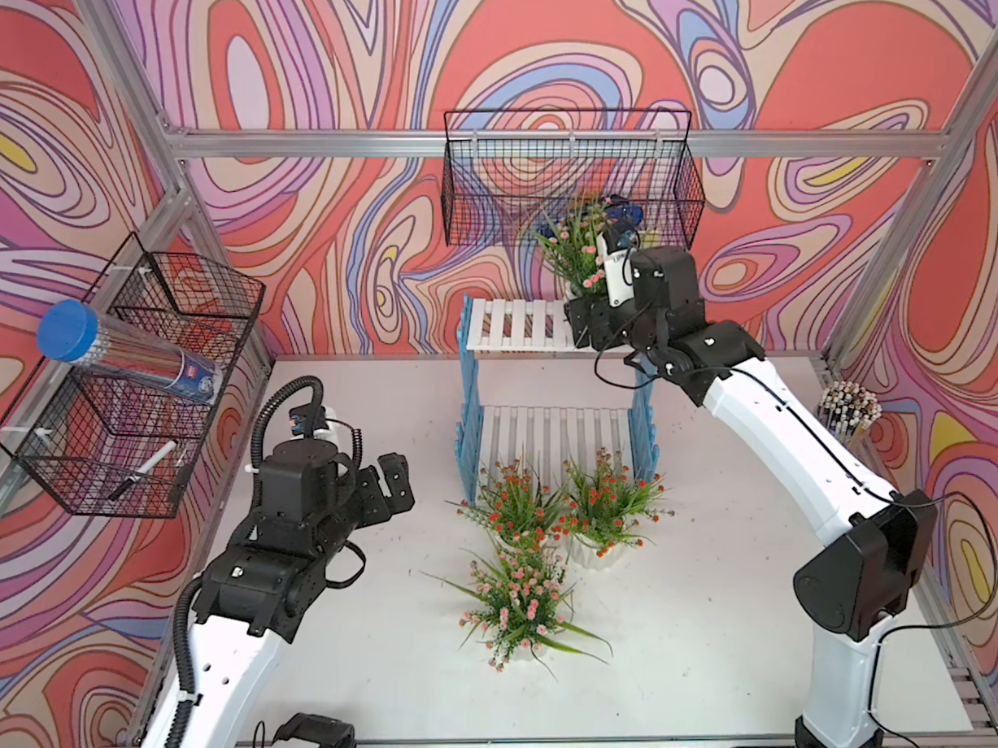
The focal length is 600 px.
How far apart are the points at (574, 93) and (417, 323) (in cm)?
51.9
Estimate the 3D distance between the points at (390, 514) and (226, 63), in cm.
68.8
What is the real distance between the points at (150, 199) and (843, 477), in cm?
99.4
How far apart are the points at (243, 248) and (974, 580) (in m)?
1.30
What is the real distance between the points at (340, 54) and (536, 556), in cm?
74.5
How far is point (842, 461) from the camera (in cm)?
51.9
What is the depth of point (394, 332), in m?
1.22
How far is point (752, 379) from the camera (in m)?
0.56
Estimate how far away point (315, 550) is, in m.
0.55
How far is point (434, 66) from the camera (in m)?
0.85
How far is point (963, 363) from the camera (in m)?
0.90
